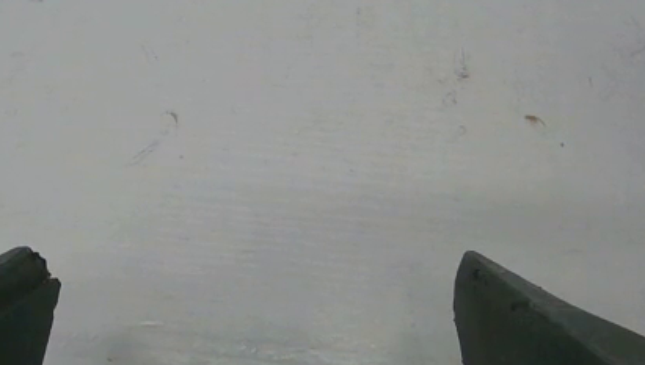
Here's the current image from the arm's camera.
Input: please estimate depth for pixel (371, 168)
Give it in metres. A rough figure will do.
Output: Roughly 0.21 metres
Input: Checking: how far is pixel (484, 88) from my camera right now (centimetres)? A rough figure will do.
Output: Roughly 23 centimetres
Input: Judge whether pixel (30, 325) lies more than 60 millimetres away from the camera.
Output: Yes
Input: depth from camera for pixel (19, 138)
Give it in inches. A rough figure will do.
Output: Roughly 8 inches
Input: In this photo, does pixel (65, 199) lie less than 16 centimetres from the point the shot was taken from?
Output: No
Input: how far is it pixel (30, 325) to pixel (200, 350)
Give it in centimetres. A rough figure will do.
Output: Roughly 6 centimetres
